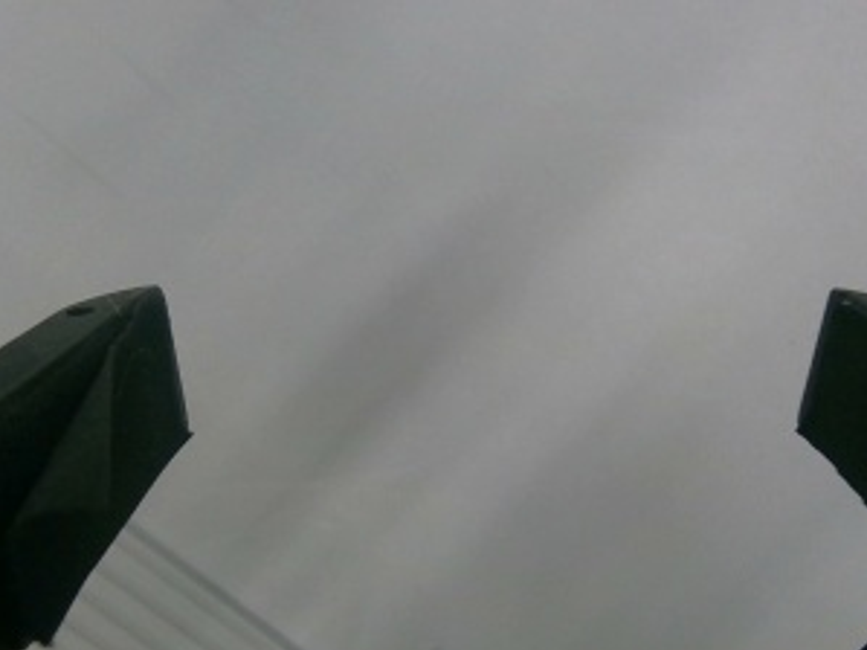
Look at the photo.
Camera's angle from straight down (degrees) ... 8
